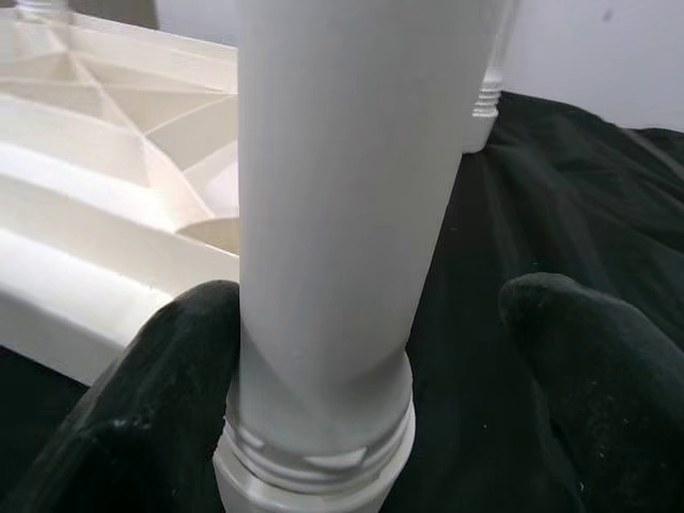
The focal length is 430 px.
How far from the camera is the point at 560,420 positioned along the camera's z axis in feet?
0.24

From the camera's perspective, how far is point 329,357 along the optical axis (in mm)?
76

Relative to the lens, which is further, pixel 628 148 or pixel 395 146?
pixel 628 148

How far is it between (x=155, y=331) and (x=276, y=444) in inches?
1.40

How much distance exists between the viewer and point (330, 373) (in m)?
0.08

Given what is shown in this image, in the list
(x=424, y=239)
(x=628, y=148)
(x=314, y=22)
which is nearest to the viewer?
(x=314, y=22)

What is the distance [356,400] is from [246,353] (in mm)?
23

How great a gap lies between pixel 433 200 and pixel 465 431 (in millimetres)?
117

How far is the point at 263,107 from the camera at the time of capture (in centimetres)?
6.0

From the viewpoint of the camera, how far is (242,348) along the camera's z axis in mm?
84

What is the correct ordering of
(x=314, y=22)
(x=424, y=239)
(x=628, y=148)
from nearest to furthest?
1. (x=314, y=22)
2. (x=424, y=239)
3. (x=628, y=148)

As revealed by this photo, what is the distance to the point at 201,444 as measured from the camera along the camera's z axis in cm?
6.3

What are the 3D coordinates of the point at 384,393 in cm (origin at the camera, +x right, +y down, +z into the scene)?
(0.9, 2.9, 8.8)

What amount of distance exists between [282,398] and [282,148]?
0.157 feet

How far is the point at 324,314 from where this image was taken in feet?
0.23

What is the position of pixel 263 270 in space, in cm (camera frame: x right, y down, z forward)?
(-1.3, 0.3, 7.3)

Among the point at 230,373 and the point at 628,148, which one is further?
the point at 628,148

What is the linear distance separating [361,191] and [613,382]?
1.84 inches

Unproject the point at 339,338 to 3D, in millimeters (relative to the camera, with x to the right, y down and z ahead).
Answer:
(0, 15, 73)

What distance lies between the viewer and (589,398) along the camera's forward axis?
2.65 inches

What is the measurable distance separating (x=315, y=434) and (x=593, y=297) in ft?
0.19

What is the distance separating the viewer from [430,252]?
0.258ft
